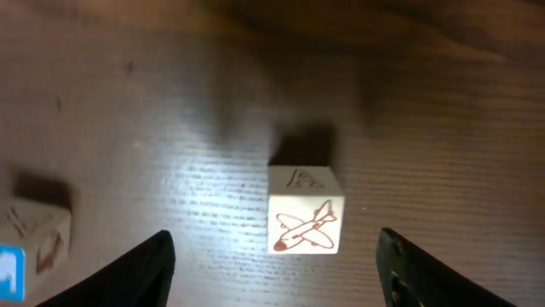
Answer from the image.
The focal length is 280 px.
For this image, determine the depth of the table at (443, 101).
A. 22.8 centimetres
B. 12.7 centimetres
B

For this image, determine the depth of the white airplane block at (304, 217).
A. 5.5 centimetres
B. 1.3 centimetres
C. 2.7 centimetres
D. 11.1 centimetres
D

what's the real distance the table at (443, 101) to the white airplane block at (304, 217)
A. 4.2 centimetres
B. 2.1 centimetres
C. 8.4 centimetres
C

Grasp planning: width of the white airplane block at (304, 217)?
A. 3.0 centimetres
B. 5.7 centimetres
A

